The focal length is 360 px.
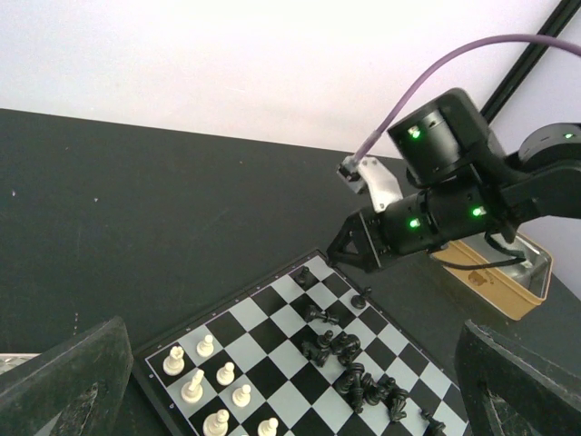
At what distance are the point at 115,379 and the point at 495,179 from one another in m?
0.290

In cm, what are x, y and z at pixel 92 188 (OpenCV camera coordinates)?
(-26.1, -4.2, 46.2)

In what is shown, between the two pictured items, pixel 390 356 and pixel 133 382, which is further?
pixel 390 356

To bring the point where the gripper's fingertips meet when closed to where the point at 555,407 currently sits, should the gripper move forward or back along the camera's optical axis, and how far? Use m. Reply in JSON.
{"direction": "back", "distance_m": 0.035}

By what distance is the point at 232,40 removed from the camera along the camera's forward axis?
590 mm

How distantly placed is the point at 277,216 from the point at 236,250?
0.340 feet

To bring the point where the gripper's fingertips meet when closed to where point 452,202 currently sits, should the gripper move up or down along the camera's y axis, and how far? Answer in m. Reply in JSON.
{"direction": "up", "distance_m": 0.049}

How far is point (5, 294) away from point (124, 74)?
1.280ft

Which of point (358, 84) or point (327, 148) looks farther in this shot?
point (327, 148)

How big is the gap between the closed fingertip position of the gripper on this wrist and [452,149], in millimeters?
252

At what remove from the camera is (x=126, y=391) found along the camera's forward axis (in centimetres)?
30.0

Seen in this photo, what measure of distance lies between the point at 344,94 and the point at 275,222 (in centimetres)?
35.8

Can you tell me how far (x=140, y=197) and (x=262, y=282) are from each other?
0.207 meters

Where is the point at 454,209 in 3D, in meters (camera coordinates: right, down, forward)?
(0.141, -0.010, 0.307)

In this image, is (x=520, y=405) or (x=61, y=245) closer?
(x=520, y=405)

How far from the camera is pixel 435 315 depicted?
50.9 centimetres

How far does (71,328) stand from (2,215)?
16.6 centimetres

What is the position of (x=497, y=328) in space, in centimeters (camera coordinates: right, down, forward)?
(31.1, 16.3, 53.6)

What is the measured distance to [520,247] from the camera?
690 millimetres

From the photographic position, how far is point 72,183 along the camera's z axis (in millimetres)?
455

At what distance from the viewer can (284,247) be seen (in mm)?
504

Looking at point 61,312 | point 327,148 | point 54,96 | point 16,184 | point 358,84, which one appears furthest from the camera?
point 327,148

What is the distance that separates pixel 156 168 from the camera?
0.534 m

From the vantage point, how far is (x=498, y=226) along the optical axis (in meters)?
0.293

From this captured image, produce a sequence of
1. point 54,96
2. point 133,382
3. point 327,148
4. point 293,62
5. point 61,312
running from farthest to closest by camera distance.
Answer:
point 327,148, point 293,62, point 54,96, point 61,312, point 133,382

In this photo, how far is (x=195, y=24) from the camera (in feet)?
1.815

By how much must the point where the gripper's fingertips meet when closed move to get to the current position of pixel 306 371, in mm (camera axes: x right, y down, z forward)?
(14, 119, 263)
